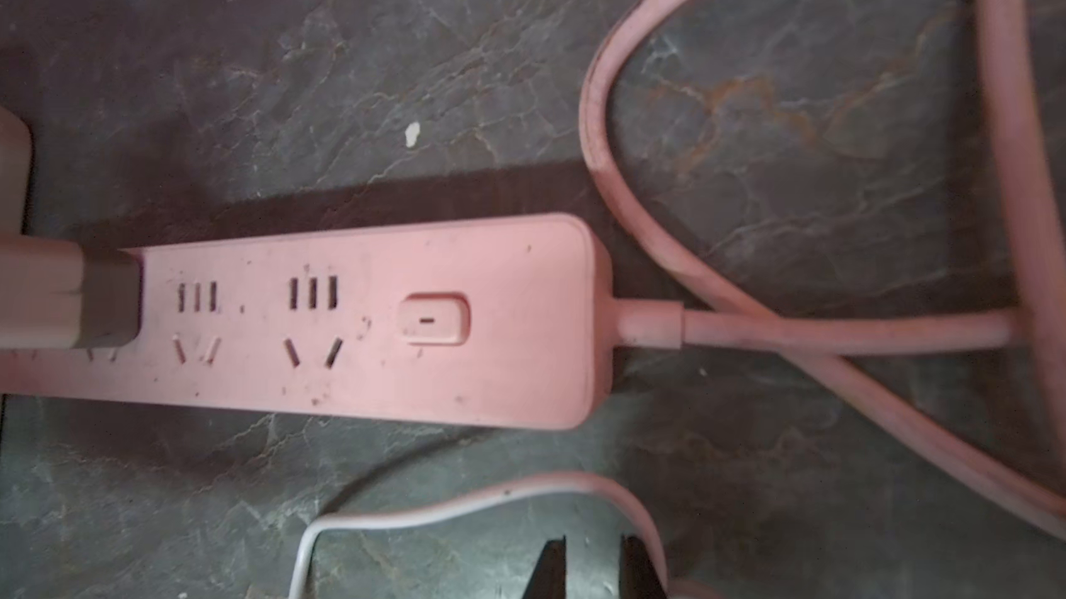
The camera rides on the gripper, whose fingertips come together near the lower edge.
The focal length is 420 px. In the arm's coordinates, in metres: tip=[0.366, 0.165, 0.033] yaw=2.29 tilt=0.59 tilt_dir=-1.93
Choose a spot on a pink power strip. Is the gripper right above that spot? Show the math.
Pink power strip: pixel (436, 321)
Where the gripper would land: (611, 530)
Error right in the image ≈ -0.033 m
Error up in the image ≈ 0.052 m
Image right, in the arm's axes = (cos(yaw), sin(yaw)) = (cos(2.29), sin(2.29)) = (-0.659, 0.752)
Image up, in the arm's axes = (-sin(yaw), cos(yaw)) = (-0.752, -0.659)
Move = error right × image right + error up × image up = -0.033 × (-0.659, 0.752) + 0.052 × (-0.752, -0.659) = (-0.017, -0.059) m
New position = tip + move = (0.366, 0.165) + (-0.017, -0.059) = (0.349, 0.106) m
Distance to move = √((-0.017)² + (-0.059)²) = 0.061 m
Lined up (within 0.02 m)? 0.061 ≥ 0.02, so no
